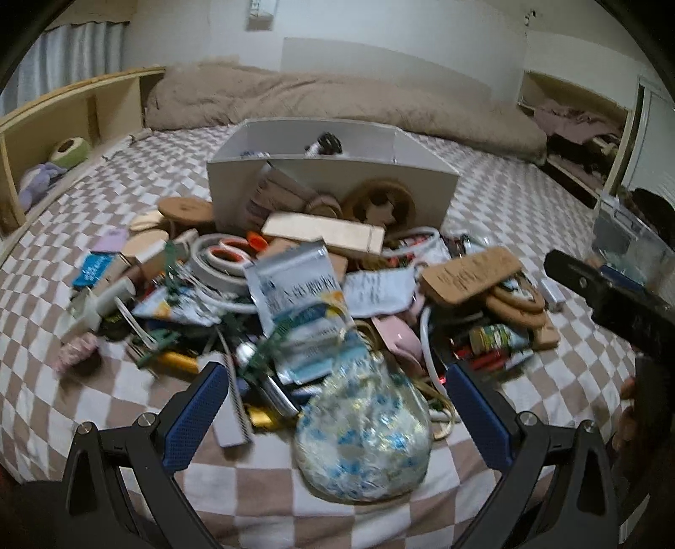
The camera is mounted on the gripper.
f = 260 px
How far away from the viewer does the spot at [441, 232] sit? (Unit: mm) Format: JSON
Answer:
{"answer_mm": 361}
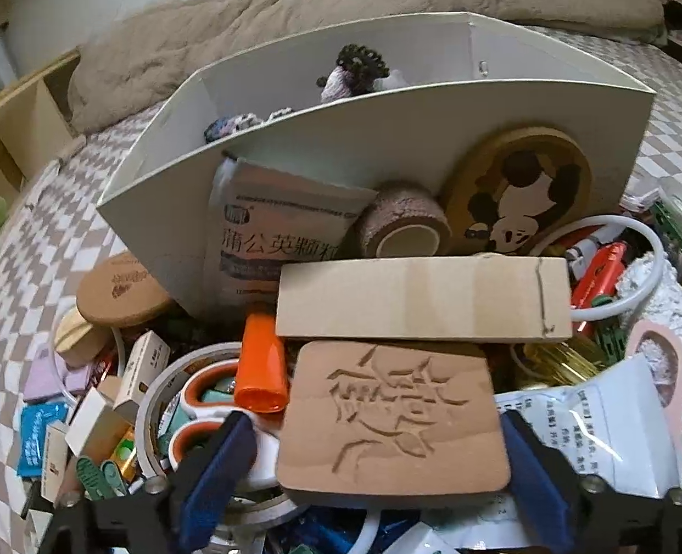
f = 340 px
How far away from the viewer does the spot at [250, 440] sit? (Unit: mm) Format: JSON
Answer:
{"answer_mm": 104}
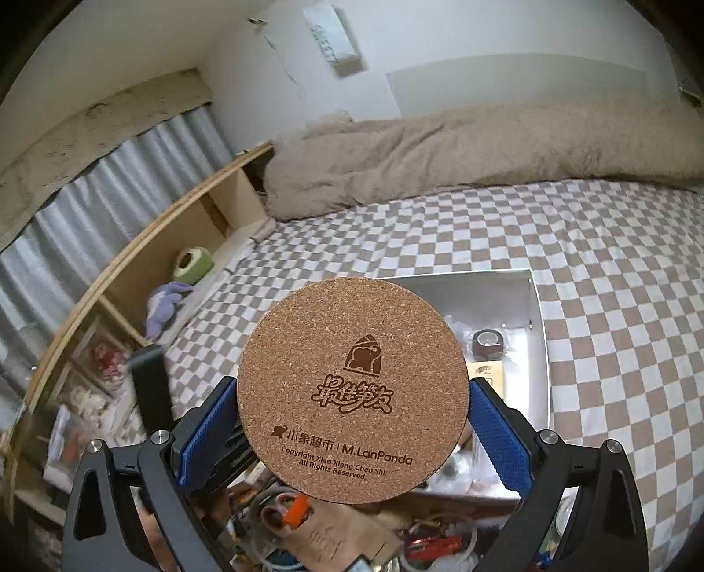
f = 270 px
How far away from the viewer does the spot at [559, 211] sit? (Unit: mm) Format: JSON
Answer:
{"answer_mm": 479}
